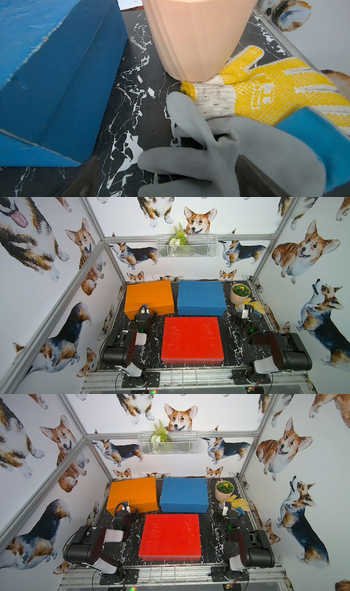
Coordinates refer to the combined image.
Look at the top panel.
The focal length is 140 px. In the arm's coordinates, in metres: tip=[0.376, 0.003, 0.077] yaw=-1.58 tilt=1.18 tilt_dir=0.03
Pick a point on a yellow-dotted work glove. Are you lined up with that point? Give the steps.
Yellow-dotted work glove: pixel (275, 86)
Where the gripper would land if it went straight down: (172, 175)
Error right in the image ≈ 0.135 m
Error up in the image ≈ 0.092 m
Image right, in the arm's axes = (cos(yaw), sin(yaw)) = (cos(-1.58), sin(-1.58)) = (-0.009, -1.000)
Image up, in the arm's axes = (-sin(yaw), cos(yaw)) = (1.000, -0.009)
Move = error right × image right + error up × image up = 0.135 × (-0.009, -1.000) + 0.092 × (1.000, -0.009) = (0.091, -0.136) m
Goal = tip + move = (0.376, 0.003) + (0.091, -0.136) = (0.467, -0.133) m
Distance to move = √(0.091² + (-0.136)²) = 0.164 m
Lined up (within 0.02 m)? 0.164 ≥ 0.02, so no
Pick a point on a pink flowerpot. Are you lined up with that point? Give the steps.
Pink flowerpot: pixel (196, 28)
Where the gripper would land if it went straight down: (172, 175)
Error right in the image ≈ 0.029 m
Error up in the image ≈ 0.100 m
Image right, in the arm's axes = (cos(yaw), sin(yaw)) = (cos(-1.58), sin(-1.58)) = (-0.009, -1.000)
Image up, in the arm's axes = (-sin(yaw), cos(yaw)) = (1.000, -0.009)
Move = error right × image right + error up × image up = 0.029 × (-0.009, -1.000) + 0.100 × (1.000, -0.009) = (0.100, -0.030) m
Goal = tip + move = (0.376, 0.003) + (0.100, -0.030) = (0.476, -0.027) m
Distance to move = √(0.100² + (-0.030)²) = 0.104 m
Lined up (within 0.02 m)? 0.104 ≥ 0.02, so no
